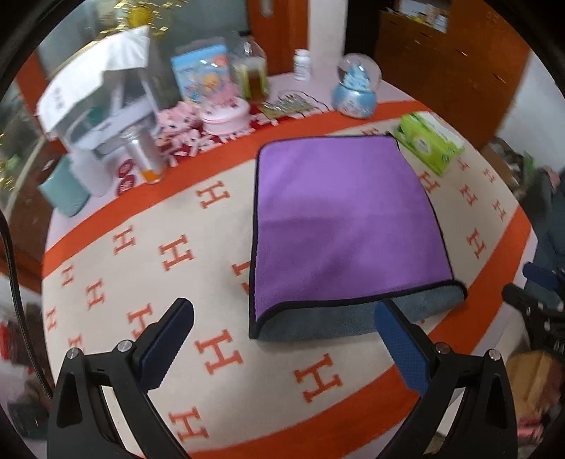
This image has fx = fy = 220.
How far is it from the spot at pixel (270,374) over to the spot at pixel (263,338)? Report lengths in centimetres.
approx. 4.6 centimeters

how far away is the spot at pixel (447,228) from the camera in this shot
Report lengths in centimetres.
approx. 28.9 centimeters

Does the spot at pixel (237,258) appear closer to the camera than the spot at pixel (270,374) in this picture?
no

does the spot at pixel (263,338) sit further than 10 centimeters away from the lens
yes

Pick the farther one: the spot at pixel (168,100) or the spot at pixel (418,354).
the spot at pixel (168,100)

